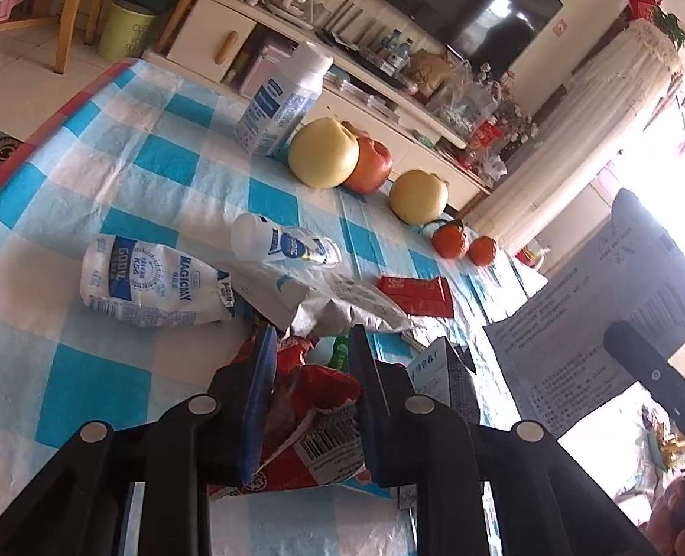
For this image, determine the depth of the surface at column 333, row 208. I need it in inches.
16.3

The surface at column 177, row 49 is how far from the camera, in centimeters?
105.5

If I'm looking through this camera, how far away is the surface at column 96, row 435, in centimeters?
6.3

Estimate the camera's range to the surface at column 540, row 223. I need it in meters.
1.880

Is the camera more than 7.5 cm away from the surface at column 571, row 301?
Yes.

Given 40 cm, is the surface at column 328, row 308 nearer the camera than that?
Yes.

